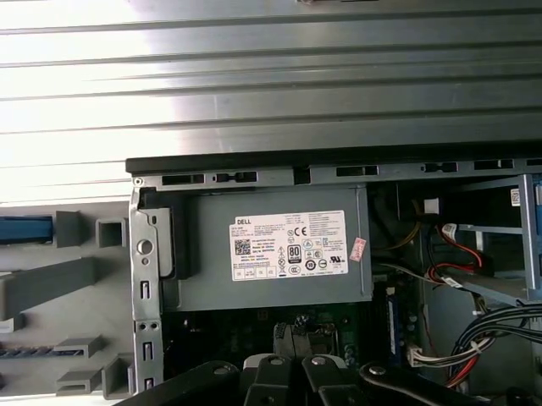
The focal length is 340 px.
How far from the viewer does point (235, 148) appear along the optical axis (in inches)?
14.99

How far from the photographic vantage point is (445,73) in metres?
0.388

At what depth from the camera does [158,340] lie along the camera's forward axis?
0.206 meters

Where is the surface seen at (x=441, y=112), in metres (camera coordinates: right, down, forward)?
(0.198, -0.110, 0.385)

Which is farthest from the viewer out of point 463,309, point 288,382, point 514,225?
point 463,309

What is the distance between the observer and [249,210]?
22.3 cm

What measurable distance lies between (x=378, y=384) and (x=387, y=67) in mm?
375

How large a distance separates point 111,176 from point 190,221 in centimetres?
20.7

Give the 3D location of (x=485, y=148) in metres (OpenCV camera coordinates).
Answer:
(0.140, -0.038, 0.217)

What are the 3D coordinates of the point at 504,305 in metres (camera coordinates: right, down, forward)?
(0.226, 0.096, 0.320)

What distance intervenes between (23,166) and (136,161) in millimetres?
260

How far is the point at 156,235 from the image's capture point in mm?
208

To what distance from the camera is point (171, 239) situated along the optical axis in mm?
210

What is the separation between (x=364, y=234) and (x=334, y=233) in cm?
2.1

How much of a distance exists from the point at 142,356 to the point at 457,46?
0.449 m

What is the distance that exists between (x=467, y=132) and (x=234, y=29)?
0.970 feet

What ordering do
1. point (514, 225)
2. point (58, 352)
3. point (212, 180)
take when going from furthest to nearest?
point (58, 352)
point (514, 225)
point (212, 180)

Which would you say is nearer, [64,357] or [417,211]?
[417,211]

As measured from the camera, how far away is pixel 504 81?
15.28 inches

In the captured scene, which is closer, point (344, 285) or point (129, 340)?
point (344, 285)

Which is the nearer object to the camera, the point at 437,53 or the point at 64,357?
the point at 64,357

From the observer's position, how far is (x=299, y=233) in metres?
0.223

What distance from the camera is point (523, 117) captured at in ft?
1.266
